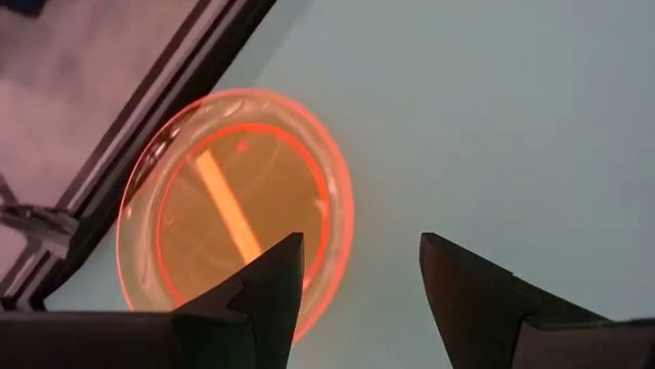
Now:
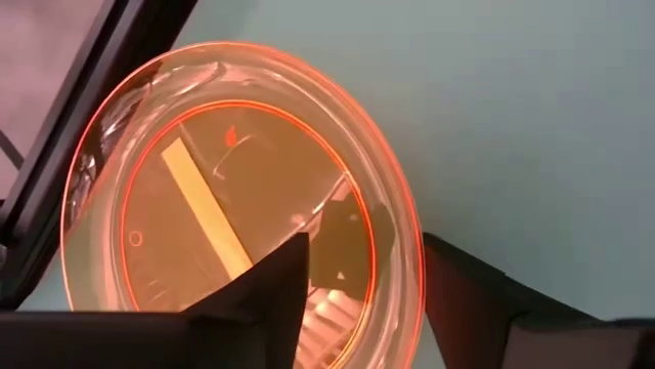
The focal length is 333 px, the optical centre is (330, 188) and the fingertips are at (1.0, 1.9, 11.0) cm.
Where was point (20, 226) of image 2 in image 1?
[89, 209]
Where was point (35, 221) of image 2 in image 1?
[99, 206]
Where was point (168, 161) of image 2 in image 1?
[200, 165]
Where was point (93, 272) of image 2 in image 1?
[135, 244]
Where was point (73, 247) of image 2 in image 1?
[124, 226]
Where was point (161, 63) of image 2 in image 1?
[201, 103]
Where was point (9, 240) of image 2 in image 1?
[79, 219]
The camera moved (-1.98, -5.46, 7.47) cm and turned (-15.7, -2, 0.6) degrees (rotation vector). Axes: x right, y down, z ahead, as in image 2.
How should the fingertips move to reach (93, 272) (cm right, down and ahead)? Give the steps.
Same point in image 1: (135, 244)
Lens distortion: small
Without the rotation = (135, 244) rotated by (15.7, 2, -0.6) degrees = (152, 154)
Parallax in y = 154 - 272 = -118 px
Pixels from centre = 154 - 188 = -34 px
Depth = (focal length * move down - pixels from centre * move ahead) / parallax = (333 * (-5.46) - (-34) * 7.47) / (-118) = (-1818.18 - (-253.98)) / (-118) = -1564.2 / (-118) = 13.3 cm
Right of the camera = (x - centre x) * depth / focal length = (93 - 330) * 13.3 / 333 = -9.5 cm
Down from the camera = (y - centre y) * depth / focal length = (272 - 188) * 13.3 / 333 = 3.4 cm
Offset = (right, down, depth) - fingertips = (-9.5, 3.4, 13.3) - (1.0, 1.9, 11.0) = (-10.5, 1.5, 2.3) cm
Between the fingers? no
